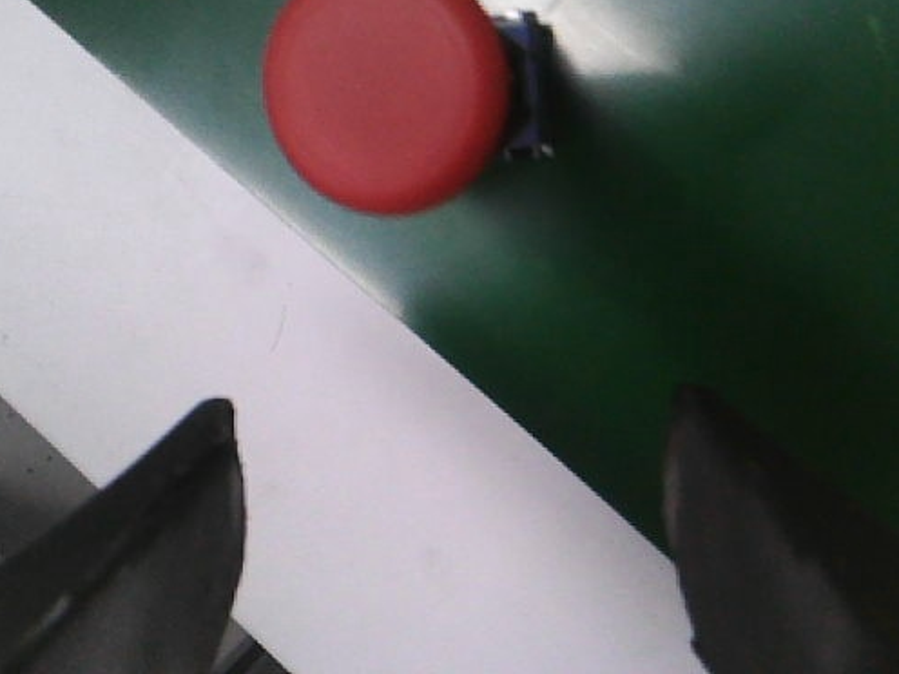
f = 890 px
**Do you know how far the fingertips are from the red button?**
That's about 0.058 meters.

